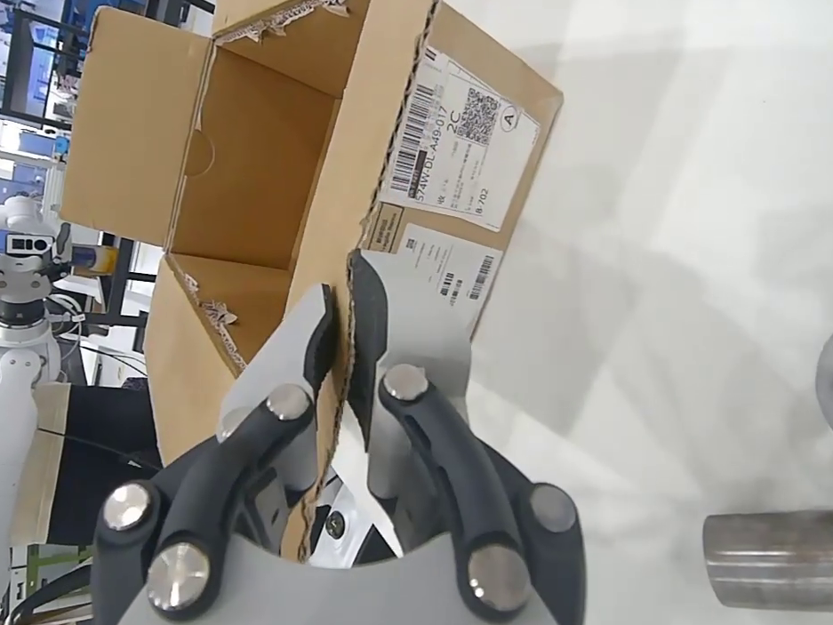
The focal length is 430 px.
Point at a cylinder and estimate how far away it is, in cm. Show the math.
Location: (784, 559)
Endpoints: (783, 511), (787, 611)
Size in pixels = √((787 - 783)² + (611 - 511)²) = 100 px
True size ≈ 3.7 cm
Depth = focal length × true size / size in pixels = 430 × 3.7 / 100 = 15.9 cm
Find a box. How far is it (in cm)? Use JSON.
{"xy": [247, 132], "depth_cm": 47.3}
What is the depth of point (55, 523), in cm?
78.3
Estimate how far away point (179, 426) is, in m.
0.331
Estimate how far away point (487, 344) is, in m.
0.318
